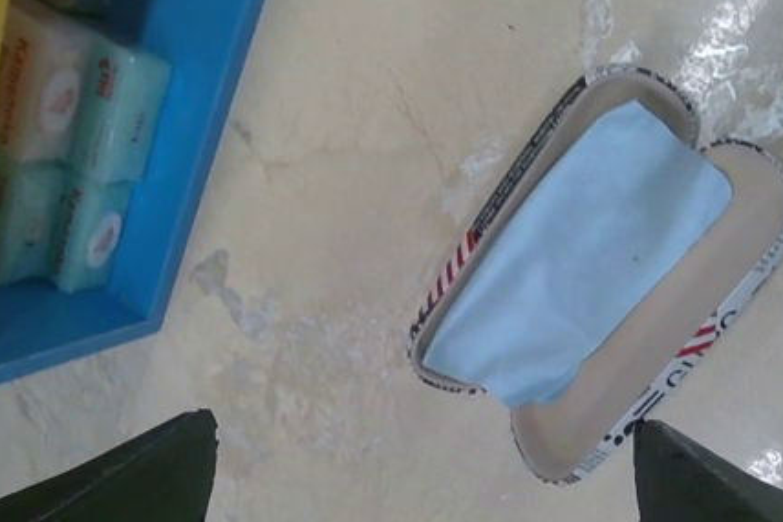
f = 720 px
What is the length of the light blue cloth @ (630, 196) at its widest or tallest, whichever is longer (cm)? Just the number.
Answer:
14.0
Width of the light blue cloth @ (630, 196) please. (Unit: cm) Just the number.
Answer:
6.7
